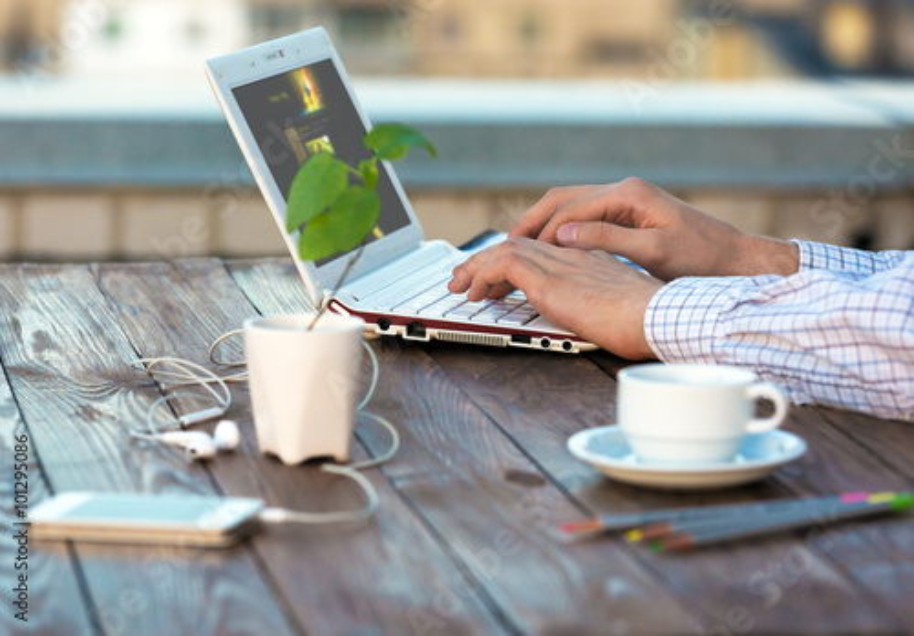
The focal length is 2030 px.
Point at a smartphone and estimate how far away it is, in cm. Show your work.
Position in the image: (147, 519)
Edge pixels: (28, 518), (258, 521)
Apparent span = √((258 - 28)² + (521 - 518)²) = 230 px
Real span ≈ 12.2 cm
Distance = focal length × real span / apparent span = 2030 × 12.2 / 230 = 107.7 cm
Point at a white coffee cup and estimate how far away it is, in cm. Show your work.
Position in the image: (693, 410)
Edge pixels: (616, 413), (788, 408)
Apparent span = √((788 - 616)² + (413 - 408)²) = 172 px
Real span ≈ 9.7 cm
Distance = focal length × real span / apparent span = 2030 × 9.7 / 172 = 114.5 cm
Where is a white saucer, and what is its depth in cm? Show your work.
Position in the image: (684, 476)
Edge pixels: (569, 450), (805, 452)
Apparent span = √((805 - 569)² + (452 - 450)²) = 236 px
Real span ≈ 13.4 cm
Distance = focal length × real span / apparent span = 2030 × 13.4 / 236 = 115.3 cm
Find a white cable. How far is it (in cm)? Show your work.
Position in the image: (225, 402)
Edge pixels: (136, 360), (379, 499)
Apparent span = √((379 - 136)² + (499 - 360)²) = 280 px
Real span ≈ 19.0 cm
Distance = focal length × real span / apparent span = 2030 × 19.0 / 280 = 137.8 cm
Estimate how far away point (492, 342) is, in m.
1.49
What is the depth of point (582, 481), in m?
1.17
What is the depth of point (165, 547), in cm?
106.2
